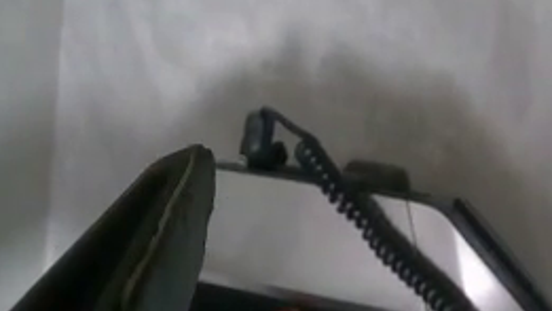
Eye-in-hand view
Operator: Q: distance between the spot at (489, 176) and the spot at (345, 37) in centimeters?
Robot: 22.4 centimetres
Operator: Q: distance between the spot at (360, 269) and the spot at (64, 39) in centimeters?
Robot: 59.0 centimetres
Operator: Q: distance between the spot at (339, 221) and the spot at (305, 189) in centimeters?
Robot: 3.6 centimetres
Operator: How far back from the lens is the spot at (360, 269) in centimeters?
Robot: 52.1 centimetres
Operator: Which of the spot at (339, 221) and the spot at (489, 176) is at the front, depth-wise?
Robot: the spot at (339, 221)
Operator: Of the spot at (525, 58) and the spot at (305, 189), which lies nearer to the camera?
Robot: the spot at (305, 189)
